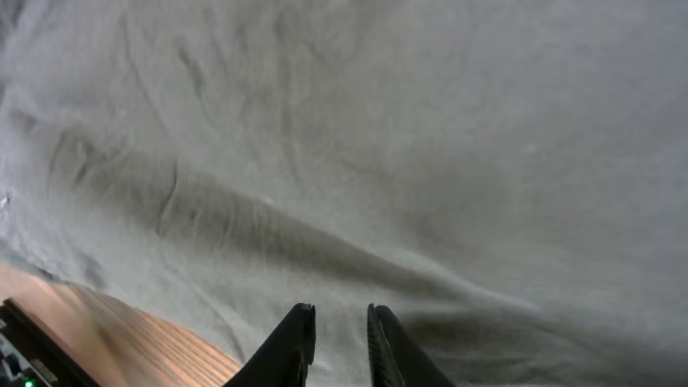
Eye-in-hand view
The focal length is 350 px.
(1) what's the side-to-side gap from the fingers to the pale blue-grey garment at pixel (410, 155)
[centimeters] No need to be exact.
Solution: 2 cm right
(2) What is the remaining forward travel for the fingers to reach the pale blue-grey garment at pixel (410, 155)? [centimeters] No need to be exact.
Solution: 4 cm
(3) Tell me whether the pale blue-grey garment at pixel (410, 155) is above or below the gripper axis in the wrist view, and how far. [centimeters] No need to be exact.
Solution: 3 cm up
